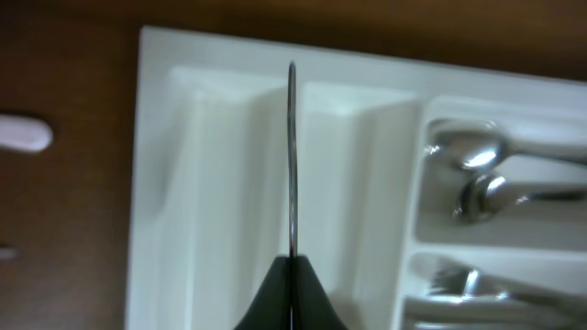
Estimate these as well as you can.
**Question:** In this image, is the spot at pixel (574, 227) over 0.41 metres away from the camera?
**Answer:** nope

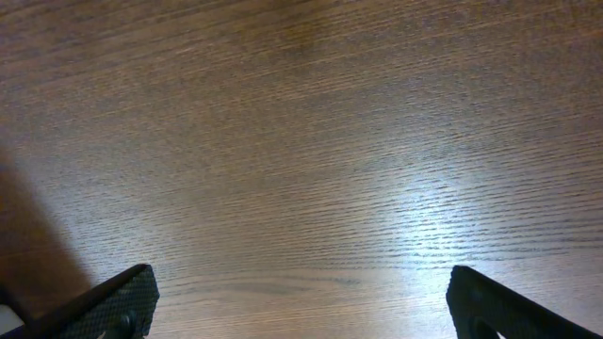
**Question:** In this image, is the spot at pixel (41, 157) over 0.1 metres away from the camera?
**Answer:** yep

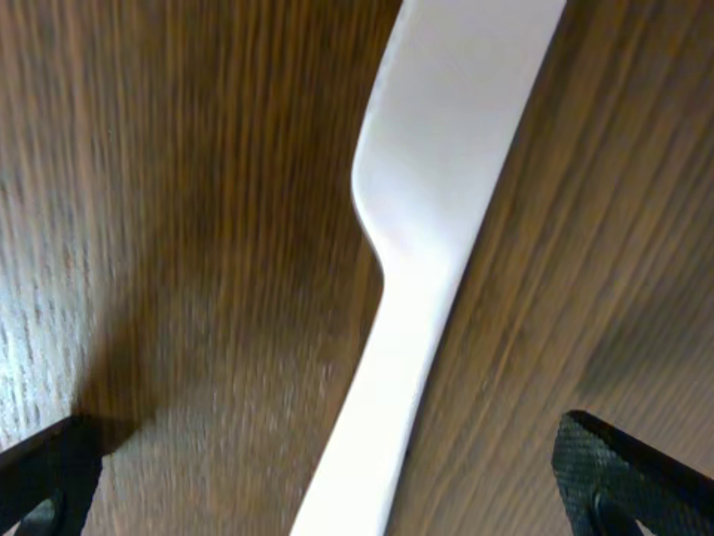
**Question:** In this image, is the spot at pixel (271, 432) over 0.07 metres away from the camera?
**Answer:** yep

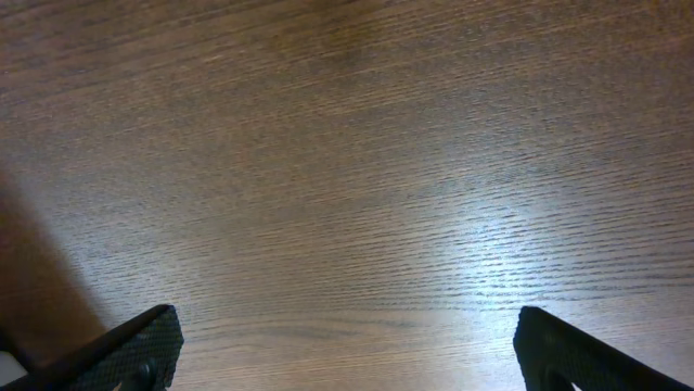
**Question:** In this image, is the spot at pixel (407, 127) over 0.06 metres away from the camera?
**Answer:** yep

